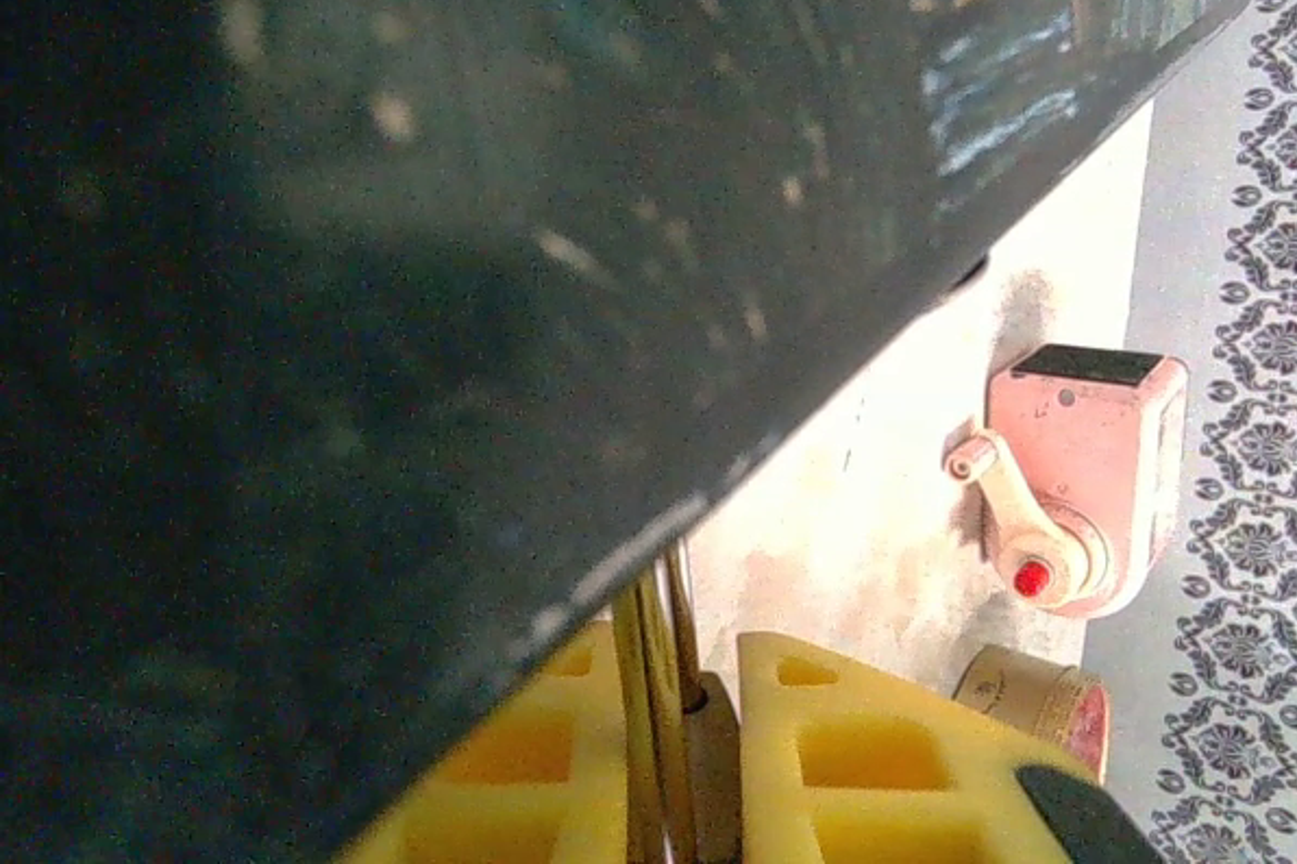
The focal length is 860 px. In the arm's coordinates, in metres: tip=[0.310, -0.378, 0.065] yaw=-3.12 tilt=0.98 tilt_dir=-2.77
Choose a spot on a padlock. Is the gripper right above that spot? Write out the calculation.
Padlock: at (712, 788)
Spot straight below the gripper: (397, 548)
Error right in the picture ≈ -0.021 m, after correcting for the viewing angle (in raw pixels, the point is right of the landing spot)
Error up in the picture ≈ 0.004 m
Picture right, in the arm's axes = (cos(yaw), sin(yaw)) = (cos(-3.12), sin(-3.12)) = (-1.000, -0.022)
Picture up, in the arm's axes = (-sin(yaw), cos(yaw)) = (0.022, -1.000)
Move = error right × picture right + error up × picture up = -0.021 × (-1.000, -0.022) + 0.004 × (0.022, -1.000) = (0.021, -0.004) m
Target = tip + move = (0.310, -0.378) + (0.021, -0.004) = (0.331, -0.382) m
Distance to move = √(0.021² + (-0.004)²) = 0.021 m
Lined up (within 0.02 m)? 0.021 ≥ 0.02, so no
